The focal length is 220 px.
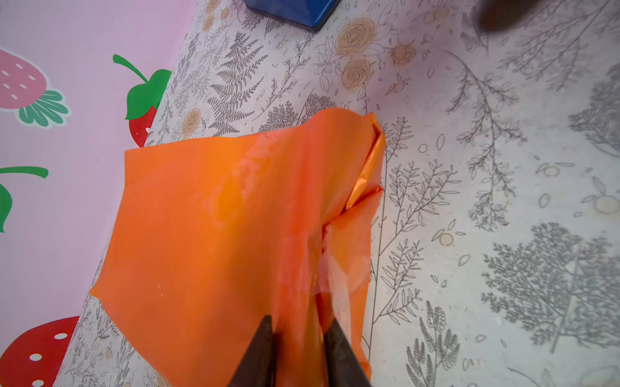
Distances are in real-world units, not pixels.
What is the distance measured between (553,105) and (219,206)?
0.657 ft

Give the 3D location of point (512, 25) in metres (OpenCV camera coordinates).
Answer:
(0.139, -0.109, 0.144)

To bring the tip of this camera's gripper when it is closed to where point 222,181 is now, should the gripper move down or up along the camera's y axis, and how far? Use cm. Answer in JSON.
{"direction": "up", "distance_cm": 6.1}

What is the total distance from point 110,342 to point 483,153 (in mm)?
439

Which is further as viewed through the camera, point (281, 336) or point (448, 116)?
point (448, 116)

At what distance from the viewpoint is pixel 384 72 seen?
18.1 centimetres

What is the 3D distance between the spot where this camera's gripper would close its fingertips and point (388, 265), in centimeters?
7.8

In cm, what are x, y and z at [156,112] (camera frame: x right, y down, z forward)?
(-25.0, -14.3, 37.1)

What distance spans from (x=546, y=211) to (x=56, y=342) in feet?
2.024

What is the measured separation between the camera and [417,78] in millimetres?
166

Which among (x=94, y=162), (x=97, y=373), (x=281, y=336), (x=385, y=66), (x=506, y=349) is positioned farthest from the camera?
(x=94, y=162)

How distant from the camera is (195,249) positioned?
0.403 ft

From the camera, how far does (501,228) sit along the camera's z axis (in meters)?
0.124

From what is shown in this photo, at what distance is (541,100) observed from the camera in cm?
12.8

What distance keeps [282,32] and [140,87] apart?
28.5 cm

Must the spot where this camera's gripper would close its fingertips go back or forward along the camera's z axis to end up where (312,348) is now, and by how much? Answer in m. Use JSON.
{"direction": "back", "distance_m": 0.024}

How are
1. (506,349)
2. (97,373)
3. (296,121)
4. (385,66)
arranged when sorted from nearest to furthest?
(506,349)
(385,66)
(296,121)
(97,373)

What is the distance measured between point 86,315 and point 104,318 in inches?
2.36

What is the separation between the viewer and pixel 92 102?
0.337 metres

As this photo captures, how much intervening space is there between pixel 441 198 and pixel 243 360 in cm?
14.0

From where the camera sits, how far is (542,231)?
0.380 ft

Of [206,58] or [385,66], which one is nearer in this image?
[385,66]

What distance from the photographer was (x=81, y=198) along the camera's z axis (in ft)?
1.138

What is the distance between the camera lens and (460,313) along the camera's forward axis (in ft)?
0.407

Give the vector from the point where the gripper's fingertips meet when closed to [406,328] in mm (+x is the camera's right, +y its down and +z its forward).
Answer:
(64, 24, 39)

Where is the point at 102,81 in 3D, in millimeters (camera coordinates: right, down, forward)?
(-314, -177, 341)
